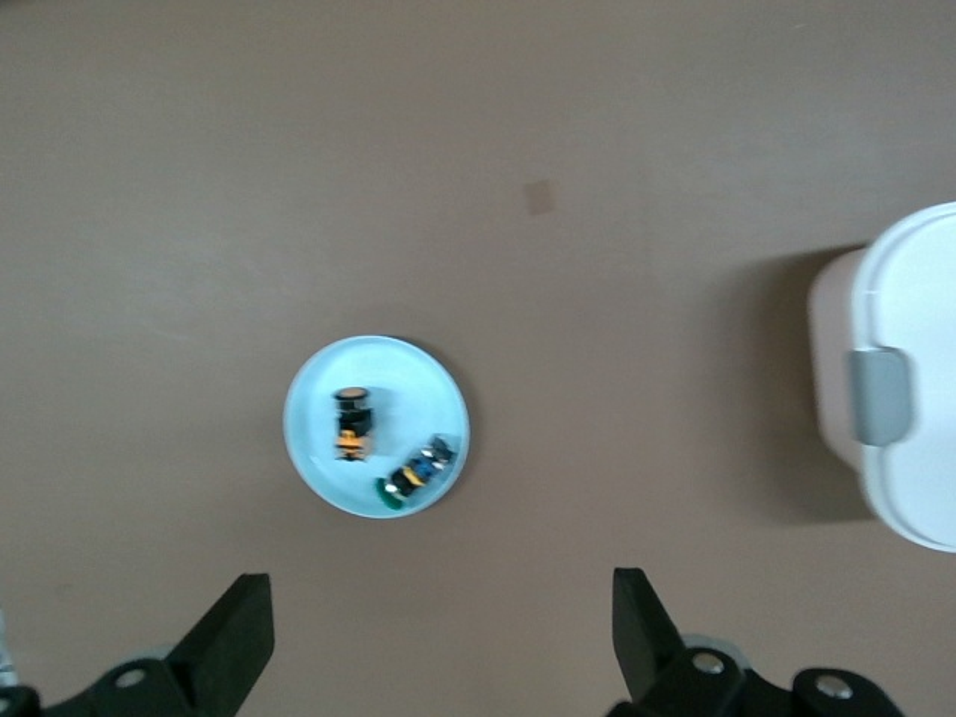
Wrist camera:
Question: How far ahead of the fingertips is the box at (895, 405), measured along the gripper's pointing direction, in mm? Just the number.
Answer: 225

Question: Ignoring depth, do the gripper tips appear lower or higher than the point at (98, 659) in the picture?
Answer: higher

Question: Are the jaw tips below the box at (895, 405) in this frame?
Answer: yes

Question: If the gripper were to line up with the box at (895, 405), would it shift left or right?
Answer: right

